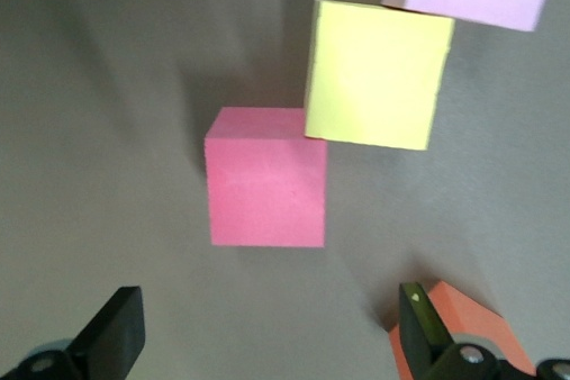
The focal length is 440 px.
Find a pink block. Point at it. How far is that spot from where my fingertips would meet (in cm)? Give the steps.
Where the fingertips would meet: pixel (271, 289), depth: about 16.4 cm
Pink block: pixel (267, 171), depth: about 21.3 cm
Forward = object depth - fingertip depth = 21.3 - 16.4 = 4.9 cm
Right of the fingertips: about -0.6 cm
Down from the fingertips: about -4.0 cm
Total distance = sqrt(forward^2 + right^2 + down^2) = sqrt(4.9^2 + (-0.6)^2 + (-4.0)^2) = 6.4 cm
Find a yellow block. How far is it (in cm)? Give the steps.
Pixel: (377, 56)
Opposite edges: (369, 144), (385, 8)
Apparent size = sqrt((385 - 369)^2 + (144 - 8)^2) = 137 px
Real size: about 6.3 cm
Depth = focal length * real size / apparent size = 440 * 6.3 / 137 = 20.2 cm
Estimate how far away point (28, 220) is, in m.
0.285
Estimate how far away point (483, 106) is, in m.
0.264
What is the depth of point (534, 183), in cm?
28.1
